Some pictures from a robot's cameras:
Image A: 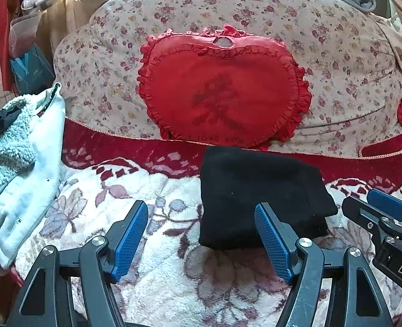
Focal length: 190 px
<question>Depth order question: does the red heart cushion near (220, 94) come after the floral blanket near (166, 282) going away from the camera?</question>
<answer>yes</answer>
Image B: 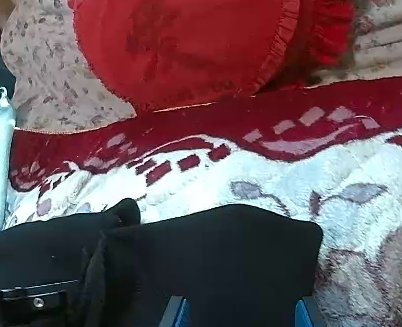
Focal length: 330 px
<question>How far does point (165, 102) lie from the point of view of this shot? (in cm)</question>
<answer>about 46.2 centimetres</answer>
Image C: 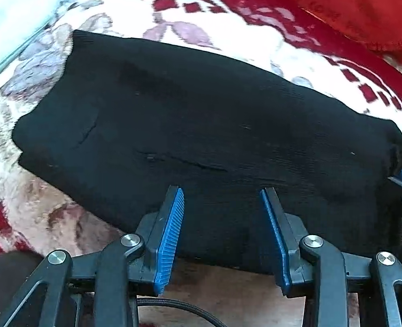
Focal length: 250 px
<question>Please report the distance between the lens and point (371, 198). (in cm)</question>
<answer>about 15.1 centimetres</answer>
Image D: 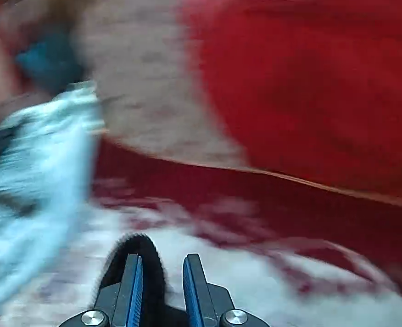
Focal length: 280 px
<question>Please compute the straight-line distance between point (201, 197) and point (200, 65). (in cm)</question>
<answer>about 18.1 centimetres</answer>
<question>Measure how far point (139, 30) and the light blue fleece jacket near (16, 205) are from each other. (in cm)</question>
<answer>about 47.5 centimetres</answer>
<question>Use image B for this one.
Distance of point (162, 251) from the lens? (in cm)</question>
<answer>about 18.1 centimetres</answer>
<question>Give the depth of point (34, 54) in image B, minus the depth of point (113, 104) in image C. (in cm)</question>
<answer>60.3 centimetres</answer>
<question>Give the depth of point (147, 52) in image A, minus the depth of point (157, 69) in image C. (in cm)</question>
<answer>24.2 centimetres</answer>
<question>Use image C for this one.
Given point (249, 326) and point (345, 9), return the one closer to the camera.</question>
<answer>point (249, 326)</answer>
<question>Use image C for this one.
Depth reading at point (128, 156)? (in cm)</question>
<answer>about 13.7 centimetres</answer>
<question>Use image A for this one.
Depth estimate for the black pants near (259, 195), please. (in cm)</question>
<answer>about 24.7 centimetres</answer>
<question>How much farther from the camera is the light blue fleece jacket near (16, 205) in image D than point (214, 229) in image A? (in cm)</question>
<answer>19.8 centimetres</answer>
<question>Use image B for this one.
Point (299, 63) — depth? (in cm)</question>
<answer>about 38.0 centimetres</answer>
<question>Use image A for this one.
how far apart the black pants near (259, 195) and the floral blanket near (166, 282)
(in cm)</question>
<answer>about 17.3 centimetres</answer>
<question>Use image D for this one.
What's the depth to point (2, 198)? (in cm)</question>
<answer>about 39.0 centimetres</answer>
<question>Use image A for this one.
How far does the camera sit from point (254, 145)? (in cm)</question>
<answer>about 44.6 centimetres</answer>
